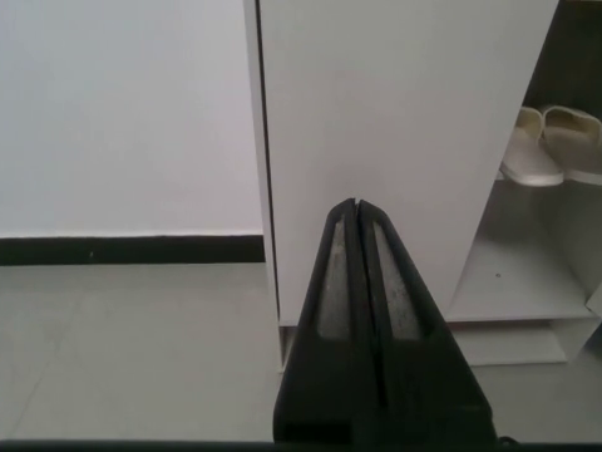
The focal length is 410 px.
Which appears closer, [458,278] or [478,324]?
[458,278]

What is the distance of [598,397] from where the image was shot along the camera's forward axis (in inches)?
26.91

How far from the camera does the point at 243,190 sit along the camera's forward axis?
799mm

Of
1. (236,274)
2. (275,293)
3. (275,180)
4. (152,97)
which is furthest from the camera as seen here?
(236,274)

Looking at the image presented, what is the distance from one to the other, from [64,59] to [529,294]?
82.7cm

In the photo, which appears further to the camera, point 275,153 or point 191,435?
point 191,435

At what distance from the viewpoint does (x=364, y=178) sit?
1.475 feet

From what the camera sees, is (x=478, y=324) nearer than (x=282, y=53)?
No

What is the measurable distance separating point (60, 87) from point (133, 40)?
0.150 m

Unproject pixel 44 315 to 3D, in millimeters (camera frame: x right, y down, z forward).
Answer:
(-495, 174, 821)

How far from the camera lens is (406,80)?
15.04 inches

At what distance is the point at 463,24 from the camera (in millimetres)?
352

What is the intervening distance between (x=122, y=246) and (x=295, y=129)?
0.604 metres

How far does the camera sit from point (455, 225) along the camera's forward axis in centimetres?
49.9

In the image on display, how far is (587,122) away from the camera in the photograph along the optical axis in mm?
571

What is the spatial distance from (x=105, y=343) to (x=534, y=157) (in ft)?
2.540

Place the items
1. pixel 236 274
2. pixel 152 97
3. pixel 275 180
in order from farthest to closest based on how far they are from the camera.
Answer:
pixel 236 274 > pixel 152 97 > pixel 275 180

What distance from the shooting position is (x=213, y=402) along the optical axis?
2.252ft

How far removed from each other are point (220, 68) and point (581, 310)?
2.271 feet

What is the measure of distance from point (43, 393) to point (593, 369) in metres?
0.964

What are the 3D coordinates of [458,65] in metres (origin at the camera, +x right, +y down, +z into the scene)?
(0.146, -0.148, 0.375)

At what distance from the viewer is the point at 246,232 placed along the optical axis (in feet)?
2.825

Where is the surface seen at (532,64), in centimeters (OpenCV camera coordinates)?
(21.7, -15.1, 37.5)
